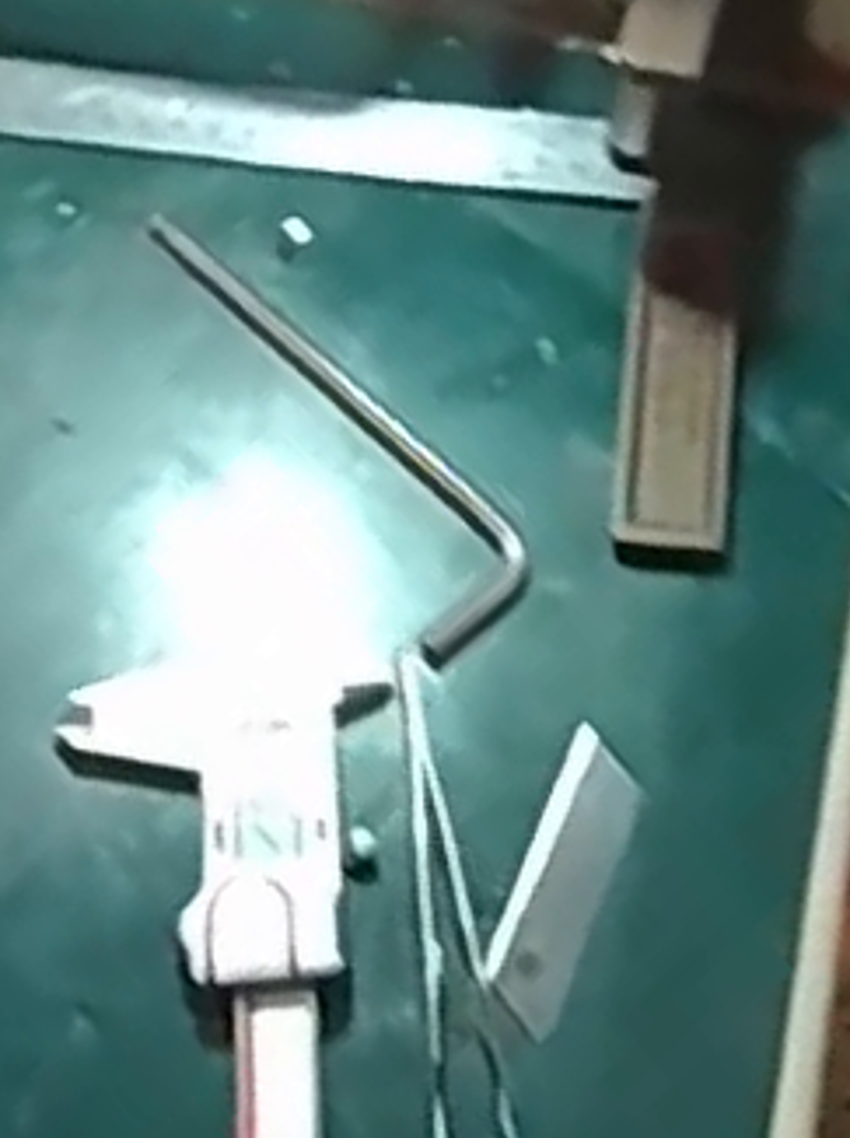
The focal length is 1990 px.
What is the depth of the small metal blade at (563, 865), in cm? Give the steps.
Edge pixels: (614, 752), (510, 1016)
Real size ~ 6.2 cm
Size in the image = sqrt((614 - 510)**2 + (1016 - 752)**2) = 284 px
Distance from the camera = focal length * real size / size in the image = 1990 * 6.2 / 284 = 43.4 cm
